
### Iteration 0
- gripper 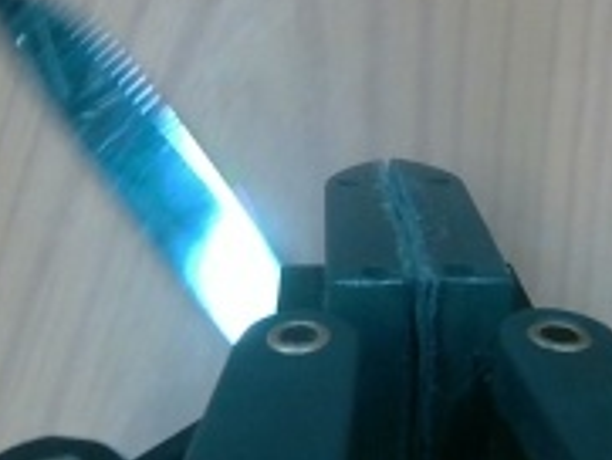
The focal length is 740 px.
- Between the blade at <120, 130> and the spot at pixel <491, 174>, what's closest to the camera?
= spot at pixel <491, 174>
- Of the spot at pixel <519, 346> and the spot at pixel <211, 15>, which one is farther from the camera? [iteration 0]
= spot at pixel <211, 15>

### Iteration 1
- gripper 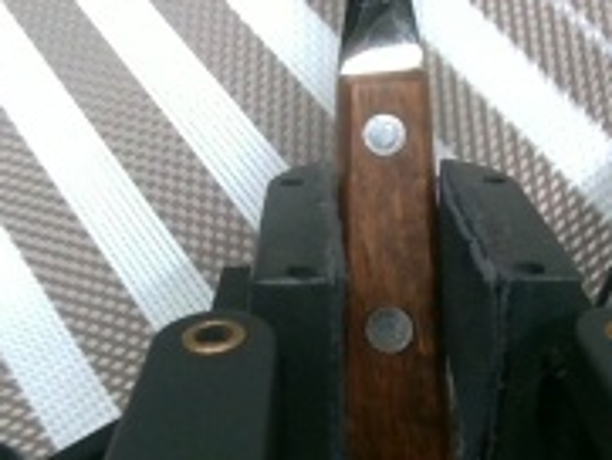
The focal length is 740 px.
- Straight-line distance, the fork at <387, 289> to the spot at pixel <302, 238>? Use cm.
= 1.5
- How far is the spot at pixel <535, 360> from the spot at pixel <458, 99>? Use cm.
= 6.2
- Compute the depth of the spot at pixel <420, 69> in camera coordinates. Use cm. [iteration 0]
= 11.8
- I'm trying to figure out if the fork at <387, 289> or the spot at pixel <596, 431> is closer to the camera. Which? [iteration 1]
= spot at pixel <596, 431>
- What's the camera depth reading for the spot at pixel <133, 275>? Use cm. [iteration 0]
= 12.0
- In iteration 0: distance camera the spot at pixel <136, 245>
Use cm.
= 12.1
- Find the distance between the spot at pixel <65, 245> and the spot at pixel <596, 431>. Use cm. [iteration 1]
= 9.3
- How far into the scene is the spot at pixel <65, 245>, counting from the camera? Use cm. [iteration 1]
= 12.8
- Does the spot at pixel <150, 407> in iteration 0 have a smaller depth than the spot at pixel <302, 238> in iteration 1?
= nope
